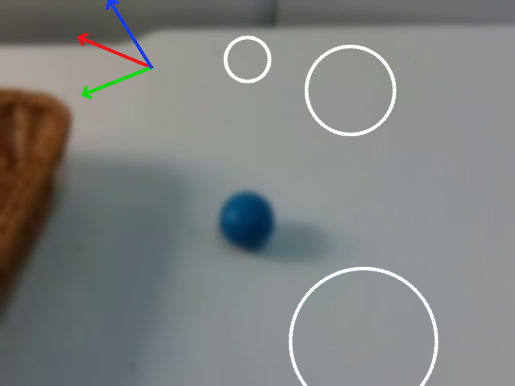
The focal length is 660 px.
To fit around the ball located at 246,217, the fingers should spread 4.2 centimetres.
